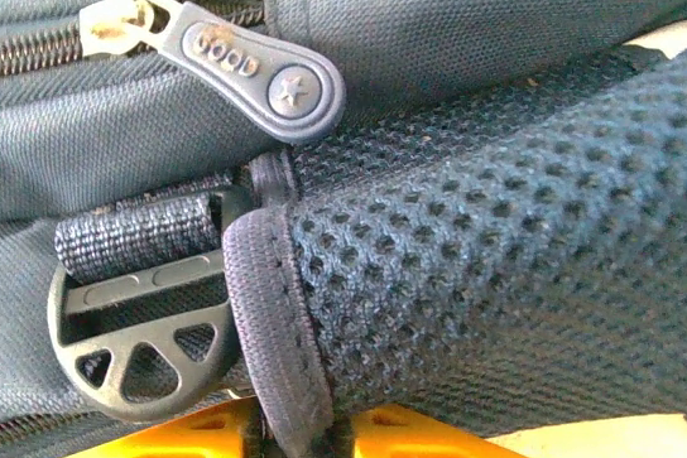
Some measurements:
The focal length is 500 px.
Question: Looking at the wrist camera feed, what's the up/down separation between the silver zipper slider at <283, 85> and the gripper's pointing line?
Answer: 5.5 cm up

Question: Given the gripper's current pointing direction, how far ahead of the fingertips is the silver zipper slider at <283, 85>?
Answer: 3.4 cm

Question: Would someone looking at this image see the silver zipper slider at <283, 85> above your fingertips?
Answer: yes

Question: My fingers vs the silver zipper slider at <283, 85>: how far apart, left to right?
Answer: 0.4 cm left

